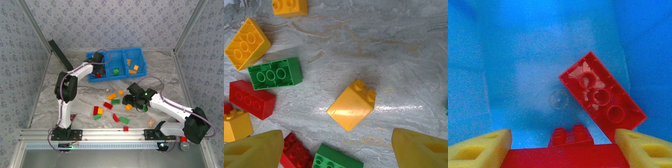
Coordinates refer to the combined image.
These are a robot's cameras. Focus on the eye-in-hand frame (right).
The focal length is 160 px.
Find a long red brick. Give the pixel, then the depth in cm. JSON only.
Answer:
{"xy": [590, 162], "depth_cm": 7.2}

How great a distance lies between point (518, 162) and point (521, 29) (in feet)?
0.369

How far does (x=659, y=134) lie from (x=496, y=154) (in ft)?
0.339

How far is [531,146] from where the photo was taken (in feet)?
0.458

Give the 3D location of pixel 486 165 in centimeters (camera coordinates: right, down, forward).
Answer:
(-3.1, 3.4, 6.5)

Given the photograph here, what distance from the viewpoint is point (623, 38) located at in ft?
0.438

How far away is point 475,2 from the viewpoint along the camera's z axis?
0.145 m

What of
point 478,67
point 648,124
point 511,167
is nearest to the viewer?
point 511,167

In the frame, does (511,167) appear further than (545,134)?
No

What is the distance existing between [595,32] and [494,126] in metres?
0.126

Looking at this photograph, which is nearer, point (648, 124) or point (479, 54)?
point (648, 124)

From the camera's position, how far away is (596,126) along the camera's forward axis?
0.449ft

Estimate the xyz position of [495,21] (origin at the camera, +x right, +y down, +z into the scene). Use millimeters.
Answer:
(-61, -59, 144)

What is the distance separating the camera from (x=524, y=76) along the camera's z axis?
0.466ft

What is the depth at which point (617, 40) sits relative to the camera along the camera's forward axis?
13.8 centimetres

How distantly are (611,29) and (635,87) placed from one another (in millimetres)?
56

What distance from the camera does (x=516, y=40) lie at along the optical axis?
0.470ft

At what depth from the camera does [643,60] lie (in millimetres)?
113
